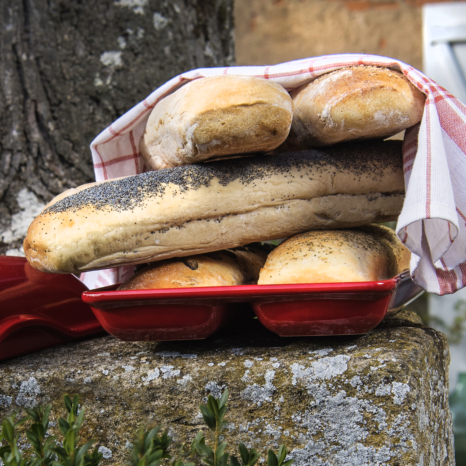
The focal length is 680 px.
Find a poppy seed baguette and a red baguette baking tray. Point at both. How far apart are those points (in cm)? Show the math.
Poppy seed baguette: pixel (216, 207), depth ~ 52.5 cm
Red baguette baking tray: pixel (264, 301), depth ~ 47.3 cm
Offset in the image plane ~ 7.5 cm
Depth offset = 52.5 - 47.3 = 5.2 cm
Total distance = sqrt(offset in the image plane**2 + depth offset**2) = sqrt(7.5**2 + 5.2**2) = 9.1 cm
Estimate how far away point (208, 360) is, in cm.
48.7
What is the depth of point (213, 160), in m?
0.542
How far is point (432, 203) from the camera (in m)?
0.481
